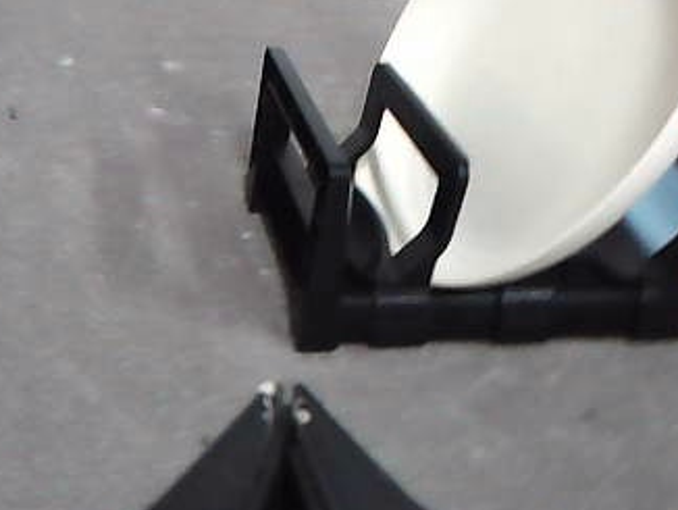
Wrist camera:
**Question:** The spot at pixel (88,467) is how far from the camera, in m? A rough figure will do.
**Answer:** It's 0.29 metres away.

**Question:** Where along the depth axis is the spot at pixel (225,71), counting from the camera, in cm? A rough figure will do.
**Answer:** Depth: 60 centimetres.

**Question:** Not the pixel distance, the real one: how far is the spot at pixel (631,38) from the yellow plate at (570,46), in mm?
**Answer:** ~32 millimetres

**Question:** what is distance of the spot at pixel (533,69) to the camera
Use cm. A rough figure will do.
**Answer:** It's about 42 centimetres away.

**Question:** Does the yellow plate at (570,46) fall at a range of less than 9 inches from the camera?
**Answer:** no

